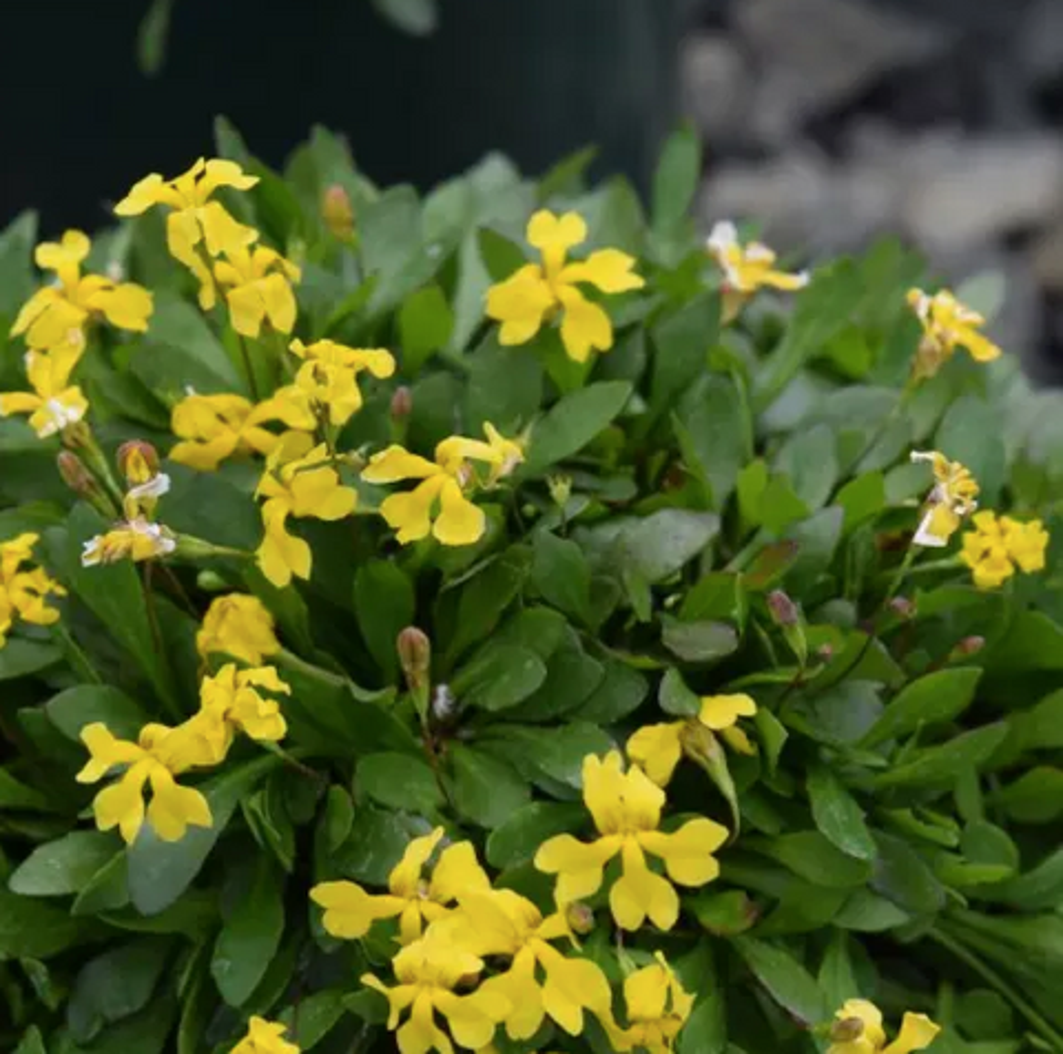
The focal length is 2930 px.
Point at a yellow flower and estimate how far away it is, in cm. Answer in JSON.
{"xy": [632, 842], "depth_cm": 37.4}
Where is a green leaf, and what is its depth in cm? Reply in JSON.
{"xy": [195, 844], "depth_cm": 39.6}
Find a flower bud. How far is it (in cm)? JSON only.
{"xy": [415, 658], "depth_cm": 39.2}
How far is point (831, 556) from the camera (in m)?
0.43
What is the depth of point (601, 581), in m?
0.42
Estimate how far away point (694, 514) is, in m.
0.42
